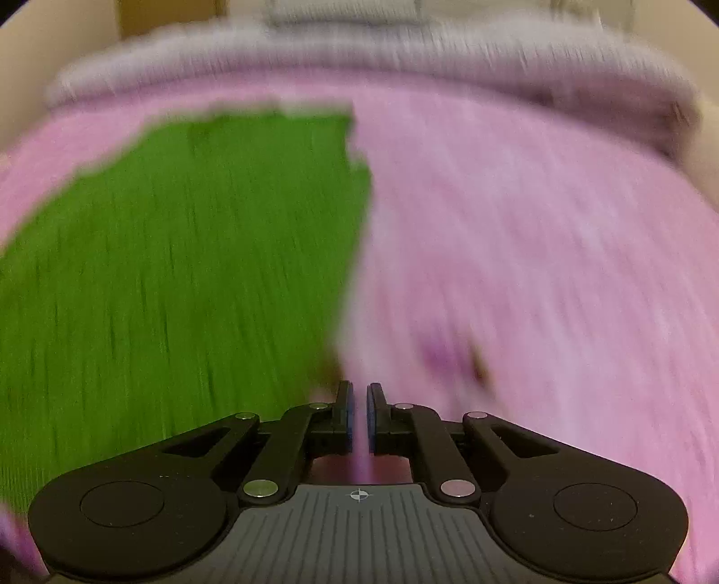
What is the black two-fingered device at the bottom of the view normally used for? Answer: Gripping and picking up objects
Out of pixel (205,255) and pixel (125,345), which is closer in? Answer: pixel (125,345)
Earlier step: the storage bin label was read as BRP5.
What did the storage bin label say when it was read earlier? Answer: BRP5
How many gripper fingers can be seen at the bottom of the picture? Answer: There are two gripper fingers.
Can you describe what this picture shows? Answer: A black two-fingered gripper is in front of a blurry green item lying on a pink, cloth-like surface.
